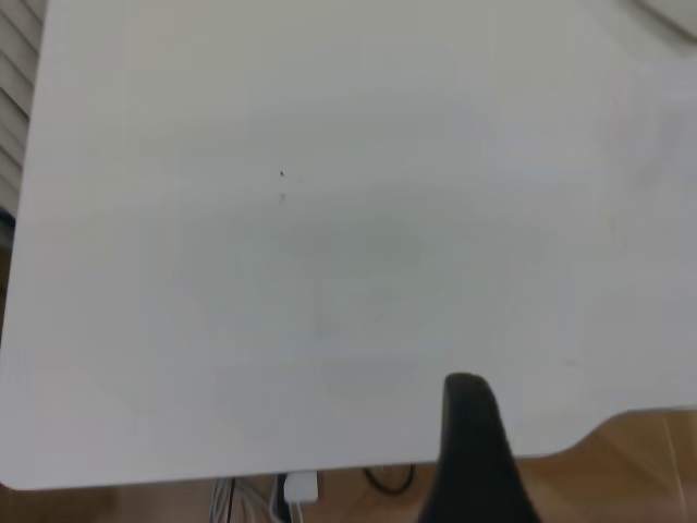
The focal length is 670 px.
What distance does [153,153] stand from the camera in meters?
0.568

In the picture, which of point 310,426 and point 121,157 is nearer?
point 310,426

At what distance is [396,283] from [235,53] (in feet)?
0.851

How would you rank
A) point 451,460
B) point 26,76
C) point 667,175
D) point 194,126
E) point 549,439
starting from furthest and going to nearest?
point 26,76 > point 194,126 > point 667,175 > point 549,439 > point 451,460

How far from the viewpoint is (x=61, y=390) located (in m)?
0.505

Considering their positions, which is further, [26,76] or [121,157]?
[26,76]

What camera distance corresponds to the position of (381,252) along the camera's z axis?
0.524 m

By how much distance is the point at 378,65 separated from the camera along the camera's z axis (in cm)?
58.3

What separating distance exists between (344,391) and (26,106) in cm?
64.2

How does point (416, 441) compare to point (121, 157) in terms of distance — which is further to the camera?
point (121, 157)

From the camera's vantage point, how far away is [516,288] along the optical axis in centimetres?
50.7

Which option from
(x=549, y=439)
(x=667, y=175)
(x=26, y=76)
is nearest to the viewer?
(x=549, y=439)

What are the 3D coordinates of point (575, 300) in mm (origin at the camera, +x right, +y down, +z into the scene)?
(164, 23, 500)

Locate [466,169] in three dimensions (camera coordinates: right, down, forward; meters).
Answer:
(0.090, -0.082, 0.543)

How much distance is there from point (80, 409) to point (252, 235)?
182 mm

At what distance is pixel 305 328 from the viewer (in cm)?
50.7

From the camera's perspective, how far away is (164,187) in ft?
1.825

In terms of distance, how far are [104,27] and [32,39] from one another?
246 millimetres

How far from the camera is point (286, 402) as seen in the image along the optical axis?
490mm

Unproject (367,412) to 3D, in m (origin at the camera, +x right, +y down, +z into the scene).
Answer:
(0.008, 0.104, 0.484)

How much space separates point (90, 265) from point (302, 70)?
24.3cm

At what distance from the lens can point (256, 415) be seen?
0.488 meters

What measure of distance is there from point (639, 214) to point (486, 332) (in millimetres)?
153
